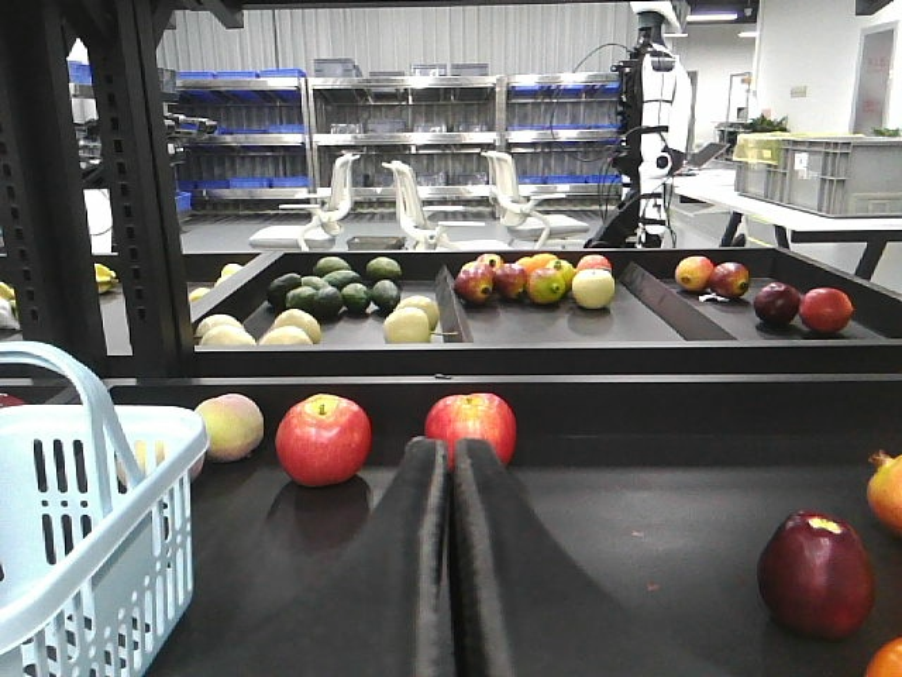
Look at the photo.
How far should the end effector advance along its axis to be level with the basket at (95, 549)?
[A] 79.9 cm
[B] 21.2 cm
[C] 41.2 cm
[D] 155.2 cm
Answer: [B] 21.2 cm
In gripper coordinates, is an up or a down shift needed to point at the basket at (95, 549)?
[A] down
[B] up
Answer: [A] down
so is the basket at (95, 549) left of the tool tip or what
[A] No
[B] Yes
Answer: [B] Yes
